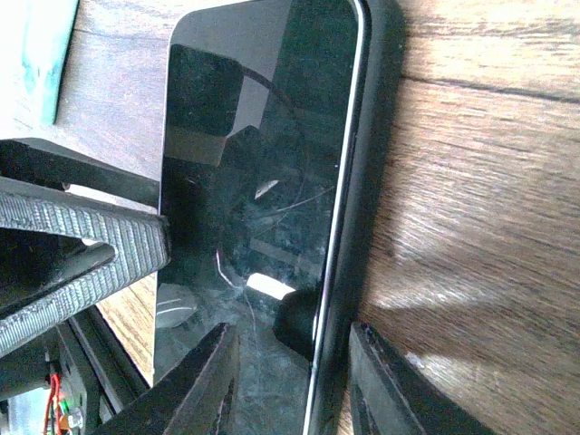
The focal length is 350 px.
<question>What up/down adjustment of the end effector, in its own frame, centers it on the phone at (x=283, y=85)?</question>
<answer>Up: 2.5 inches.</answer>
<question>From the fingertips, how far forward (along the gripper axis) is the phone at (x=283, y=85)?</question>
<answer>~0.9 inches.</answer>
